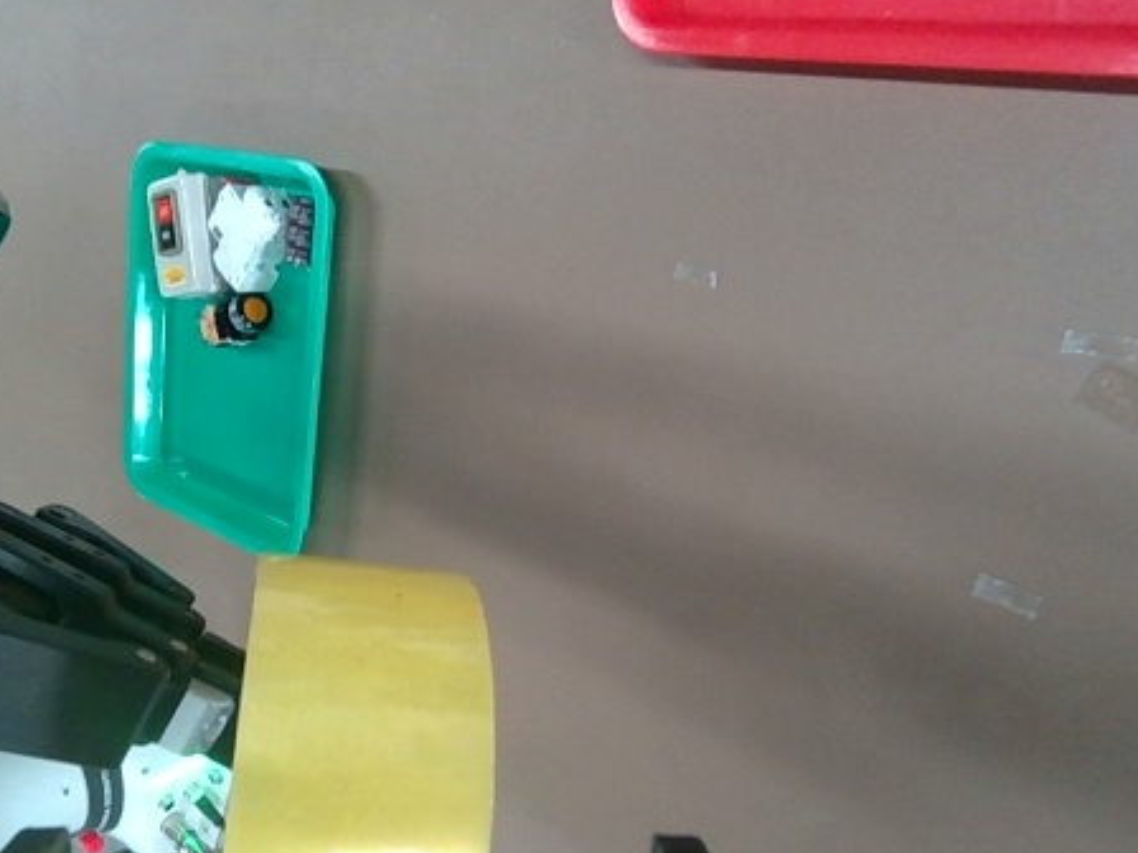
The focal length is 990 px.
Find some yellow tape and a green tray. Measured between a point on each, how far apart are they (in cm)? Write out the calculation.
Yellow tape: pixel (359, 823), depth ≈ 21.4 cm
Green tray: pixel (217, 417), depth ≈ 92.4 cm
Offset in the image plane ≈ 24.0 cm
Depth offset = 92.4 - 21.4 = 71.0 cm
Distance = √(offset in the image plane² + depth offset²) = √(24.0² + 71.0²) = 74.9 cm
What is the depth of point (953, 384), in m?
0.505
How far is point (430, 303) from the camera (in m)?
0.728
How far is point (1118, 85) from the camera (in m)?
0.440
